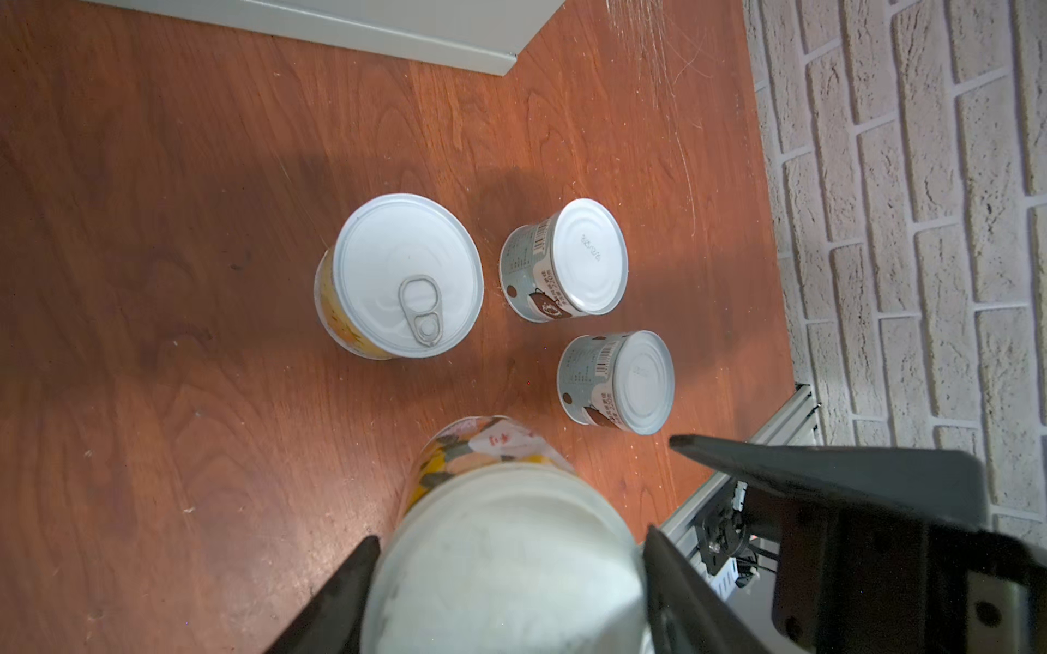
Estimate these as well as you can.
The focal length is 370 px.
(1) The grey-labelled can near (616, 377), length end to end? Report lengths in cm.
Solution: close to 9.6 centimetres
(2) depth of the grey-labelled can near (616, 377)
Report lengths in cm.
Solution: Maybe 26.4 centimetres.
